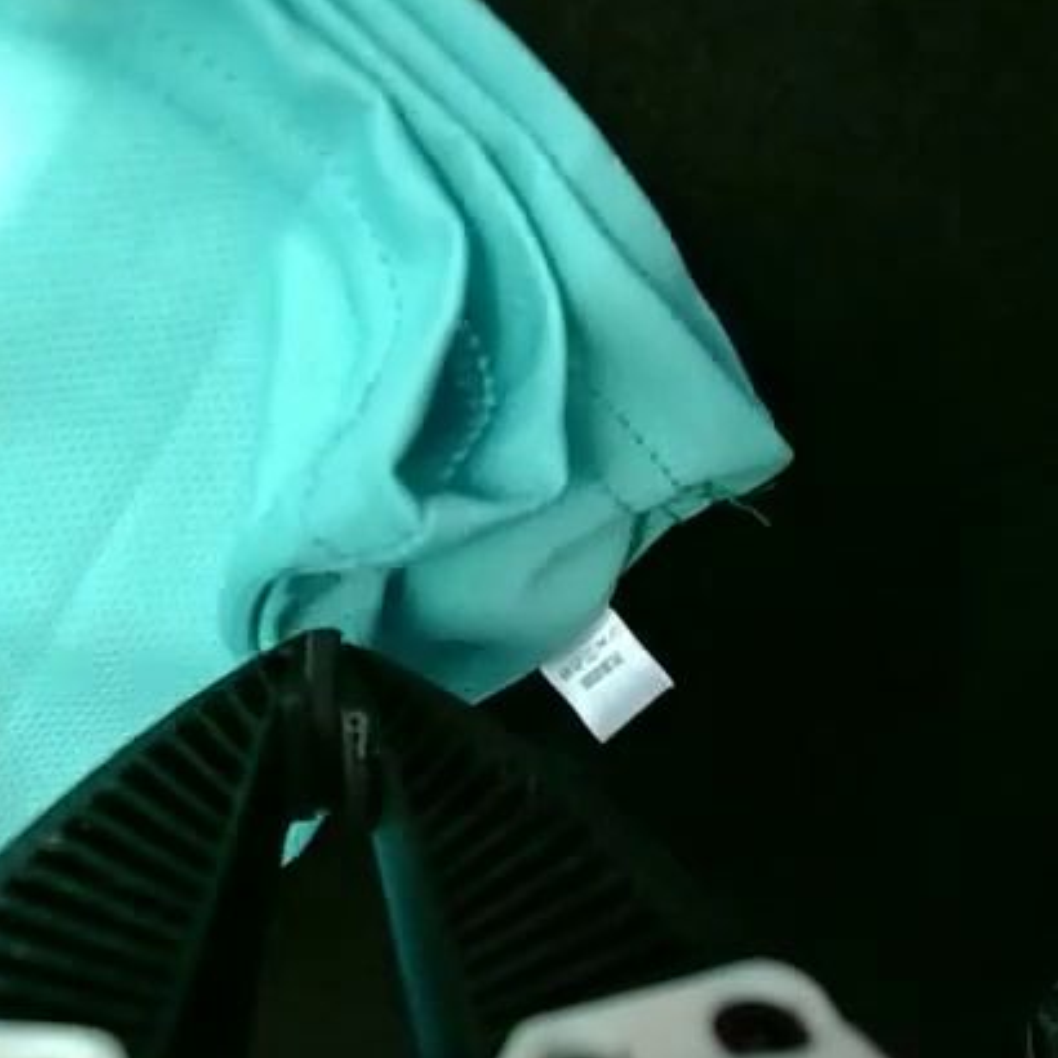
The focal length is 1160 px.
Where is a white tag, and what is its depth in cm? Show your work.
Pixel: (607, 672)
Opposite edges: (571, 706), (644, 645)
Apparent span = √((644 − 571)² + (706 − 645)²) = 95 px
Actual span ≈ 1.5 cm
Distance from the camera = focal length × actual span / apparent span = 1160 × 1.5 / 95 = 18.3 cm
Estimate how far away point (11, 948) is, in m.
0.086
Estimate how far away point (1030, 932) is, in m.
0.191
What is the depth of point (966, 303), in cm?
16.3
